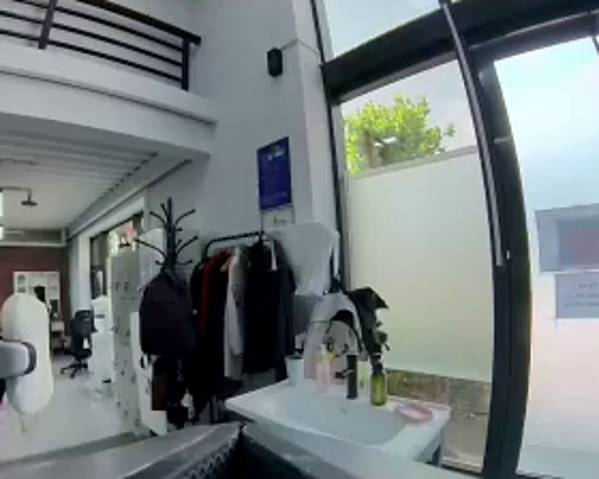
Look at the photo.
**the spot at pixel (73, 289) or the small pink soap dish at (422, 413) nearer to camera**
the small pink soap dish at (422, 413)

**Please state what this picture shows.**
The picture shows a bright indoor space with a white sink beside tall windows and a rack of hanging clothes.

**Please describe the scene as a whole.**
The scene is a high-ceilinged interior with pale walls, tall dark-framed windows and a railing on an upper level. A white sink with several bottles on it stands near the windows, next to a clothes rack and a dark coat stand. On the left, the room extends back to an area with an office chair, and a tree is visible outside.

